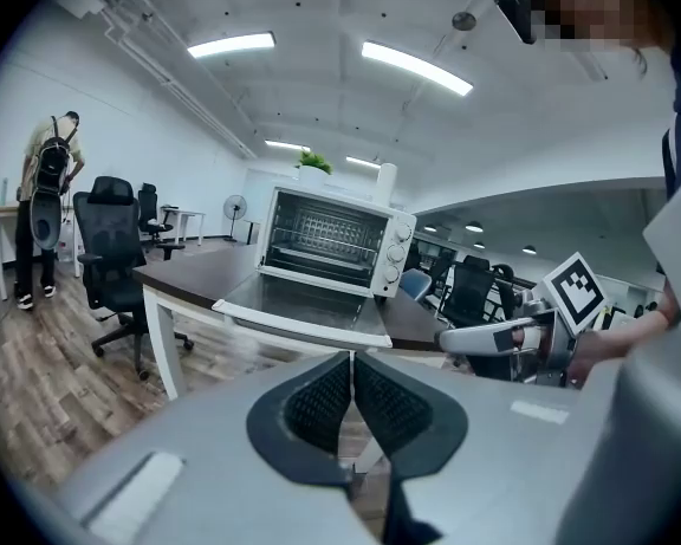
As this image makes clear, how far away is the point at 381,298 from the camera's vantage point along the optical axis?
0.546 metres

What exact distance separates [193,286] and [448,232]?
6.102 m

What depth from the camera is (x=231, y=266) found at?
0.479 metres

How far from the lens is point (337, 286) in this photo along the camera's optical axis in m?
0.497

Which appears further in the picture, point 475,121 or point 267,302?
point 475,121

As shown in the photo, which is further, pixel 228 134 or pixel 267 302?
pixel 228 134

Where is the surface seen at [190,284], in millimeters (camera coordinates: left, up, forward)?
(315, -26, 315)

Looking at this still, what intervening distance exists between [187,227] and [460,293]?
5.426 m

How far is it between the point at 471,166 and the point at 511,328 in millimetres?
4018

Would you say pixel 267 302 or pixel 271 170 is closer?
pixel 267 302

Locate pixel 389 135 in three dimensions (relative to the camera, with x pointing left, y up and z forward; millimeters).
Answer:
(-1187, 3412, 3655)

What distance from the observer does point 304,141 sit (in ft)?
13.975

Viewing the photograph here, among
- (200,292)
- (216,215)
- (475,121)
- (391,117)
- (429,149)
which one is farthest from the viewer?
(216,215)

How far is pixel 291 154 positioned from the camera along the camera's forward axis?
15.150 ft

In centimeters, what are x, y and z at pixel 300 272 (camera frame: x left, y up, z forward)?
(11.9, 0.0, 53.1)

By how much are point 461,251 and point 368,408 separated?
631.8 cm

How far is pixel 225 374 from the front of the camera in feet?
2.916

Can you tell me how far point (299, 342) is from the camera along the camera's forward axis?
300 mm

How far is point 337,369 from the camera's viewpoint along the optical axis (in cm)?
9.1

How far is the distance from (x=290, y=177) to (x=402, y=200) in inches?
138.06

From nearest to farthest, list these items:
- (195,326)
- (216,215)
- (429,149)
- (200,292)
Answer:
(200,292), (195,326), (429,149), (216,215)

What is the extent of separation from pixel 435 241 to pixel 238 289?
230.80 inches

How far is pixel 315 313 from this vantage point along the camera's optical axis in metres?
0.347
